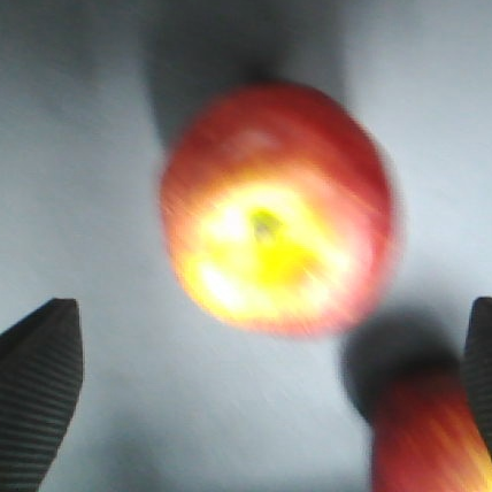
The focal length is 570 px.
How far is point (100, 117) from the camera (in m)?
0.211
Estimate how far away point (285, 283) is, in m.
0.151
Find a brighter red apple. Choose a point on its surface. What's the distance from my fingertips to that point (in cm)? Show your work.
Where the fingertips would meet: pixel (274, 338), depth ≈ 12.0 cm
Brighter red apple: pixel (277, 207), depth ≈ 14.4 cm
Forward = object depth − fingertip depth = 14.4 − 12.0 = 2.4 cm
Right of the fingertips ≈ 0.1 cm
Down from the fingertips ≈ -2.7 cm
Distance = √(forward² + right² + down²) = √(2.4² + 0.1² + (-2.7)²) = 3.6 cm
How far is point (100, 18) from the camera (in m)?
0.199
